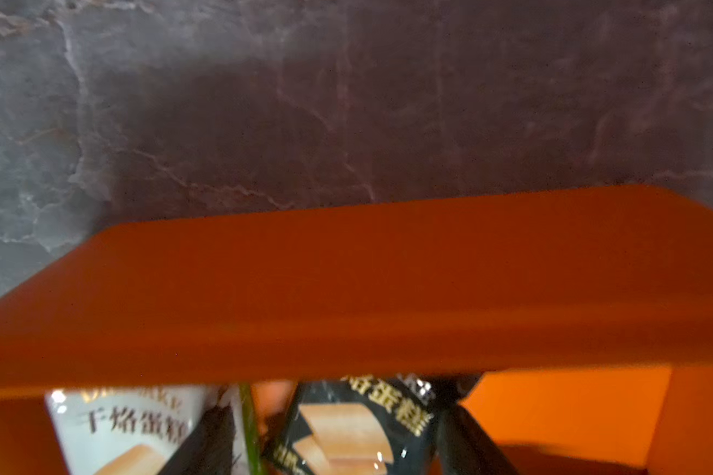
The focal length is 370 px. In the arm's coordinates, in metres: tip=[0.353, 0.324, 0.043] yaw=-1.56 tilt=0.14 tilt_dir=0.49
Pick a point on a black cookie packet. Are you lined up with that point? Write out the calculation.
Black cookie packet: at (353, 444)
Where the gripper would land: (335, 392)
Error right in the picture ≈ 0.006 m
Error up in the picture ≈ -0.018 m
Picture right, in the arm's axes = (cos(yaw), sin(yaw)) = (cos(-1.56), sin(-1.56)) = (0.011, -1.000)
Picture up, in the arm's axes = (-sin(yaw), cos(yaw)) = (1.000, 0.011)
Move = error right × picture right + error up × picture up = 0.006 × (0.011, -1.000) + (-0.018) × (1.000, 0.011) = (-0.018, -0.006) m
Goal = tip + move = (0.353, 0.324) + (-0.018, -0.006) = (0.335, 0.318) m
Length of the move = √((-0.018)² + (-0.006)²) = 0.019 m
Lined up (within 0.02 m)? 0.019 < 0.02, so yes
